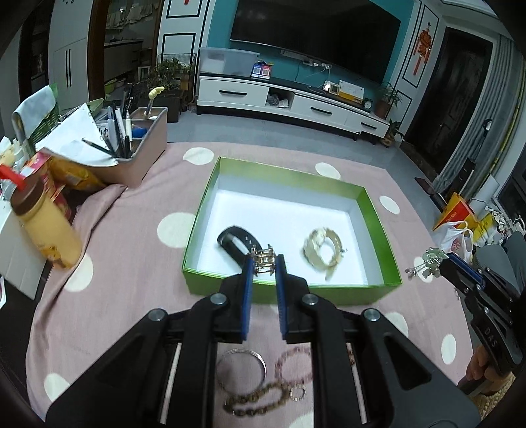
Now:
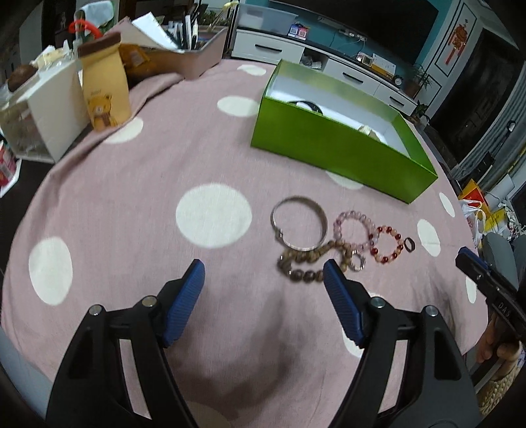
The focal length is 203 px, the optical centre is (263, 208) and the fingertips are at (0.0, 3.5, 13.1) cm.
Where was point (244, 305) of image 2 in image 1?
out of view
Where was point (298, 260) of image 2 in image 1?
[240, 402]
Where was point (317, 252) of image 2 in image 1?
[256, 395]
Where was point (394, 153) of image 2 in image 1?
[347, 289]
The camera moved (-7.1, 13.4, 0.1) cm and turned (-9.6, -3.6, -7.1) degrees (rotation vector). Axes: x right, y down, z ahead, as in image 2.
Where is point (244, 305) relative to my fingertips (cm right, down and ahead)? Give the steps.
Match in image 1: out of view, so can't triangulate
Estimated depth: about 14.7 cm
Right of the camera: about -1.5 cm
Down from the camera: about 7.7 cm
From the fingertips = (right, down, depth) - fingertips = (-1.5, 7.7, 14.7) - (0.0, 3.5, 13.1) = (-1.5, 4.2, 1.6) cm
Is that point where the fingertips would close? no
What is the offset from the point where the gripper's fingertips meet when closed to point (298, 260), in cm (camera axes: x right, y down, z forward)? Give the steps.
Match in image 1: (240, 402)
Lens distortion: too large to triangulate
Estimated depth: about 17.7 cm
Right of the camera: about 3.2 cm
Down from the camera: about 4.7 cm
From the fingertips = (right, down, depth) - fingertips = (3.2, 4.7, 17.7) - (0.0, 3.5, 13.1) = (3.2, 1.2, 4.6) cm
Is that point where the fingertips would close? no
